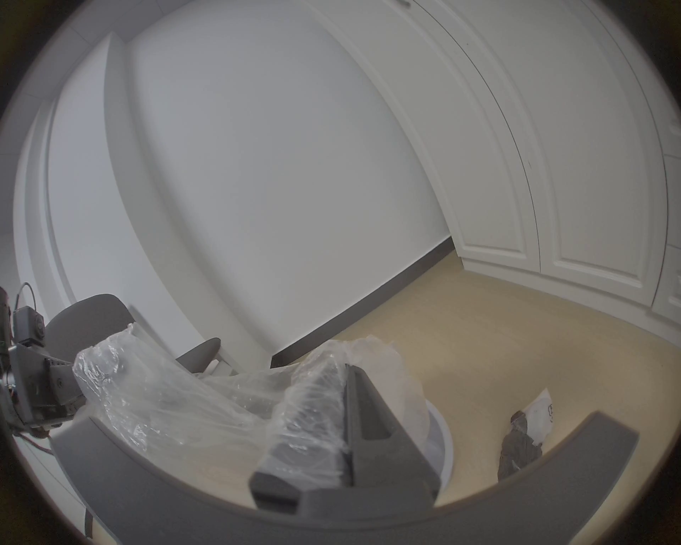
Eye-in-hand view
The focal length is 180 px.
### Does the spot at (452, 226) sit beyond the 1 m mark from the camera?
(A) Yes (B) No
B

